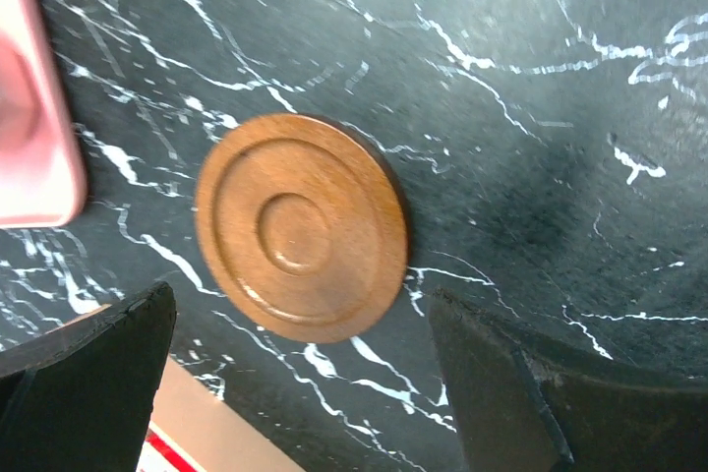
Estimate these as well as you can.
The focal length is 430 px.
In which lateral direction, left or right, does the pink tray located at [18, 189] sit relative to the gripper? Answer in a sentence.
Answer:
I'm going with left.
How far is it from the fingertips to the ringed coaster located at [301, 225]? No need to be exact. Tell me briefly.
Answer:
About 0.05 m.
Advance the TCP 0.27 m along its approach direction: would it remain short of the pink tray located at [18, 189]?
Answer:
no
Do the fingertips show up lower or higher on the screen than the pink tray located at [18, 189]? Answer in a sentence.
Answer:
In the shot, the fingertips appear lower than the pink tray located at [18, 189].
